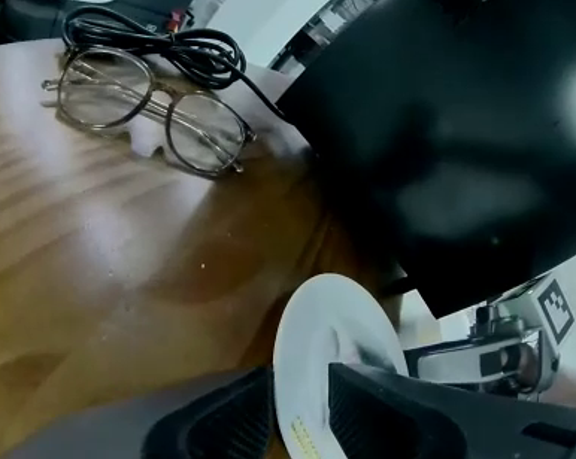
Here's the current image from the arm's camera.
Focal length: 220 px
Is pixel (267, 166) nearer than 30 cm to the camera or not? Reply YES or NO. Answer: YES
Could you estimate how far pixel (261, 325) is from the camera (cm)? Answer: 11.9 cm from the camera.
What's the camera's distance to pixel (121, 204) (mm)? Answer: Its depth is about 99 mm.
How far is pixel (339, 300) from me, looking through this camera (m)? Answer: I'd estimate 0.162 m.
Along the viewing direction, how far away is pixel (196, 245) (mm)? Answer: About 118 mm from the camera.
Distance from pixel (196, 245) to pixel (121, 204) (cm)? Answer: Straight line: 4.3 cm.
